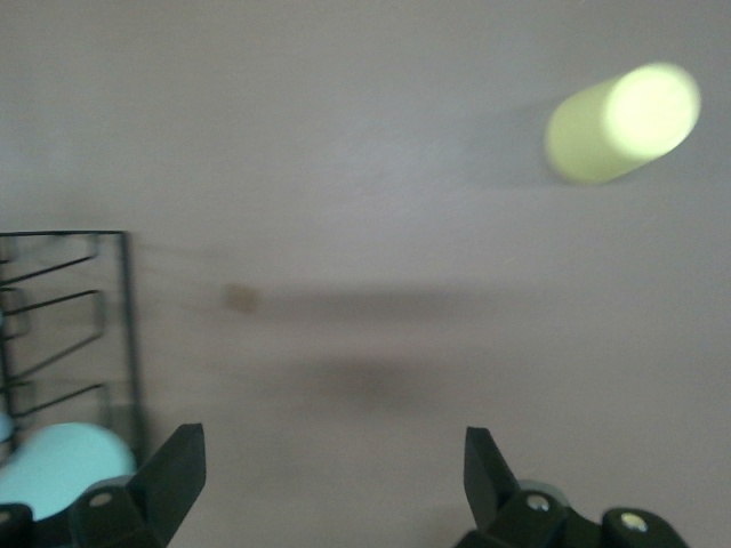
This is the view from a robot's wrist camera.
If you crop this photo a little at a time from the bottom edge, which of the mint cup seen at x=57, y=470 or the yellow cup seen at x=623, y=122 gets cut off first? Answer: the mint cup
In a horizontally flipped copy of this photo, is the mint cup seen at x=57, y=470 to the left or right of the yellow cup seen at x=623, y=122? Answer: right
Name the side of the mint cup seen at x=57, y=470 where the yellow cup seen at x=623, y=122 is, right or left. Answer: right
Imagine arms parked at each side of the frame. Which arm, right or left, would need to stretch more to reach the holder seen at x=69, y=332? Answer: right
